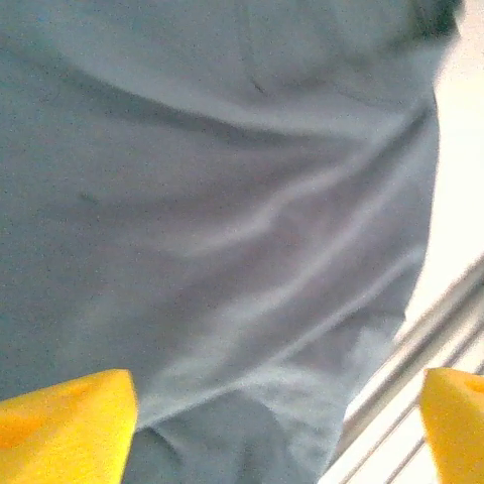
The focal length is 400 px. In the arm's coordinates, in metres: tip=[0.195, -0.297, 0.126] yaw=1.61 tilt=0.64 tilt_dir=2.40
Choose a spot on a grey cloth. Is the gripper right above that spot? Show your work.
Grey cloth: pixel (191, 187)
Spot straight below the gripper: (172, 314)
Error right in the image ≈ 0.009 m
Error up in the image ≈ 0.061 m
Image right, in the arm's axes = (cos(yaw), sin(yaw)) = (cos(1.61), sin(1.61)) = (-0.039, 0.999)
Image up, in the arm's axes = (-sin(yaw), cos(yaw)) = (-0.999, -0.039)
Move = error right × image right + error up × image up = 0.009 × (-0.039, 0.999) + 0.061 × (-0.999, -0.039) = (-0.061, 0.007) m
Goal = tip + move = (0.195, -0.297) + (-0.061, 0.007) = (0.134, -0.290) m
Length of the move = √((-0.061)² + 0.007²) = 0.061 m
Lined up (within 0.02 m)? 0.061 ≥ 0.02, so no
